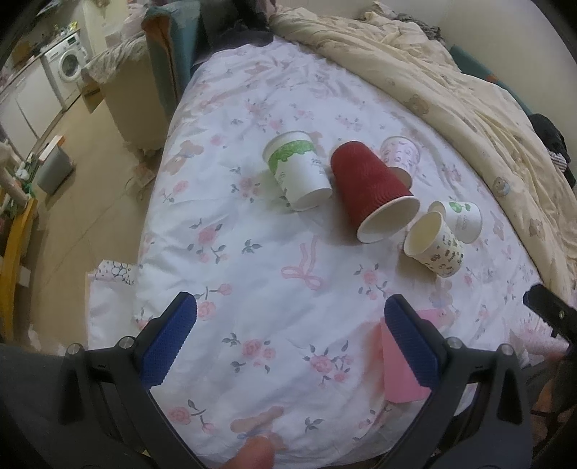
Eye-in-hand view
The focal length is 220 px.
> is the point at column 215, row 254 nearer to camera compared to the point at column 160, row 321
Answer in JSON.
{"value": false}
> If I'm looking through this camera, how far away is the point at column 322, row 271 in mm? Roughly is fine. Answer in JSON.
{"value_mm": 246}
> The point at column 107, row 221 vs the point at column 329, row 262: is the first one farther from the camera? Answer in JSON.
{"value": true}
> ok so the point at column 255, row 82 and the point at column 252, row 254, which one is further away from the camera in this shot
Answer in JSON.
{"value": "point at column 255, row 82"}
